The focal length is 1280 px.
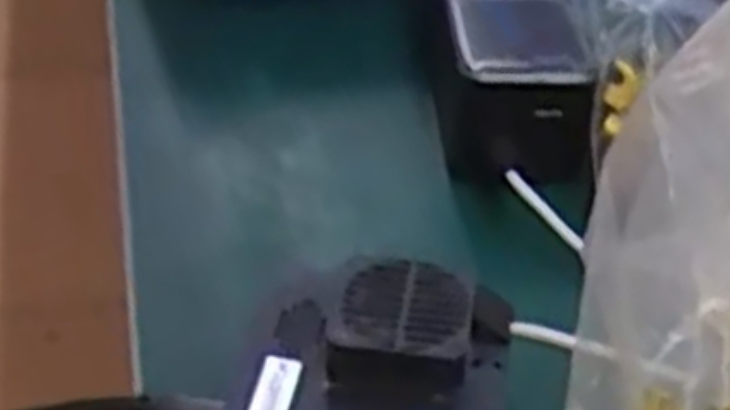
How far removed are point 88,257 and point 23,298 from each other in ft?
0.387

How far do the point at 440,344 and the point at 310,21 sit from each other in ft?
0.869

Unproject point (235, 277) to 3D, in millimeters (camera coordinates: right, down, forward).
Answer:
(-44, 25, 443)

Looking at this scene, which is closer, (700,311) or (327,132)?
(700,311)

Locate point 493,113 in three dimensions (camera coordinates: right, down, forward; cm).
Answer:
(4.8, -3.5, 48.4)

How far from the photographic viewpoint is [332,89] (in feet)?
1.812

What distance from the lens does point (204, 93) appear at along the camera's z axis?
0.535 meters

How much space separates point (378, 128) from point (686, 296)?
19.0 centimetres

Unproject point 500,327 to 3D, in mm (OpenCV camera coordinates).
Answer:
(41, 37, 384)

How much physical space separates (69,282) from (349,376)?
4.299ft

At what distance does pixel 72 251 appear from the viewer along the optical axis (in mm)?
1637

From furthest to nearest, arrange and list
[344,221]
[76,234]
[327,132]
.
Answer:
[76,234] → [327,132] → [344,221]

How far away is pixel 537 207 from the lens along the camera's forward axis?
47.4 cm

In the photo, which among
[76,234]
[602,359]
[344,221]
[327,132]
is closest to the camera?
[602,359]

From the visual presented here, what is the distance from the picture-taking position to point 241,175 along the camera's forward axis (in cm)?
49.9

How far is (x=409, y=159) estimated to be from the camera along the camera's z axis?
51.1cm

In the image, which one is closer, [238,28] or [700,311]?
[700,311]

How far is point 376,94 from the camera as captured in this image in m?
0.547

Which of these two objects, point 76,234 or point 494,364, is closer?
point 494,364

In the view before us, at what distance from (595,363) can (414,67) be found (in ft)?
0.721

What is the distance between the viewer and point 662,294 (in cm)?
37.2

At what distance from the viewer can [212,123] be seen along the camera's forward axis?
524 mm
